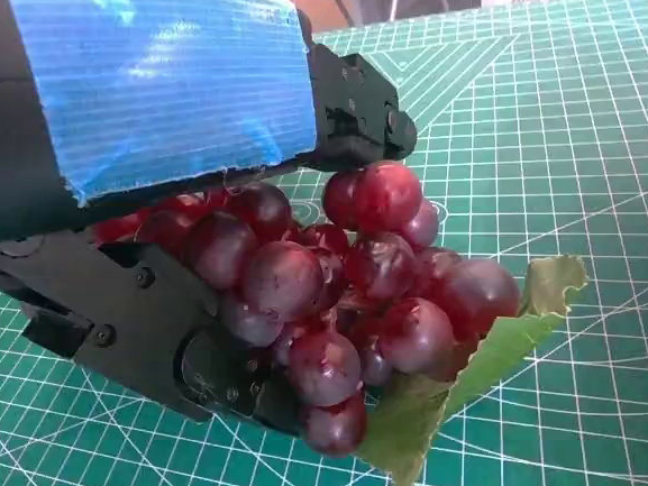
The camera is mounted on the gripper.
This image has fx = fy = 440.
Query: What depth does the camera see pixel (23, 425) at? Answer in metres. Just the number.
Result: 0.157
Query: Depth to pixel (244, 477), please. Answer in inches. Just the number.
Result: 5.0
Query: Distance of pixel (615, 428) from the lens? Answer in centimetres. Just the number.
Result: 11.4
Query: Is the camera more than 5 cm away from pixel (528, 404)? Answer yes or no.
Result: yes
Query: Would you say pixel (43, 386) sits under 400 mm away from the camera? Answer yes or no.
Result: yes
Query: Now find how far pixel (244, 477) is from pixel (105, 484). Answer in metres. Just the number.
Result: 0.047
